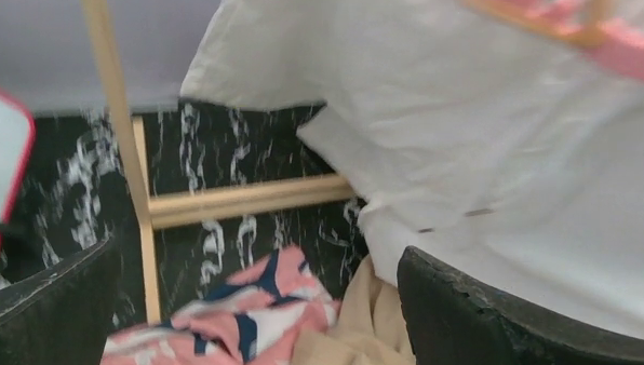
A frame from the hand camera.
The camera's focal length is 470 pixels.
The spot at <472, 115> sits 12.9 inches from the camera.
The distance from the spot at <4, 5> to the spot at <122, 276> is 12.4 inches.
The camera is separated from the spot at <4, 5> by 18.1 inches.
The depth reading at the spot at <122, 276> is 18.3 inches.
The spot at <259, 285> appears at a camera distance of 18.9 inches.
